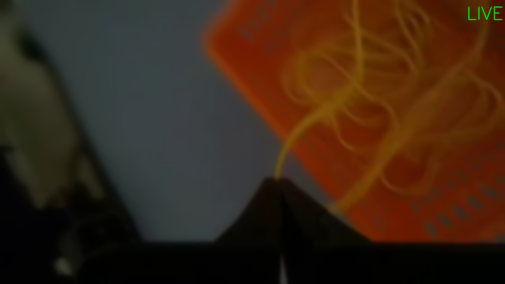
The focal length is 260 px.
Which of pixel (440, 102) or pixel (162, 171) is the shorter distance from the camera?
Pixel (440, 102)
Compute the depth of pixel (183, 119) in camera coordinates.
21.9 cm
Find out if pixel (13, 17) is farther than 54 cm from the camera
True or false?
False
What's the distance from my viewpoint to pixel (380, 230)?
15.2 cm
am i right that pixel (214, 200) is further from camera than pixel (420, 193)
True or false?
True
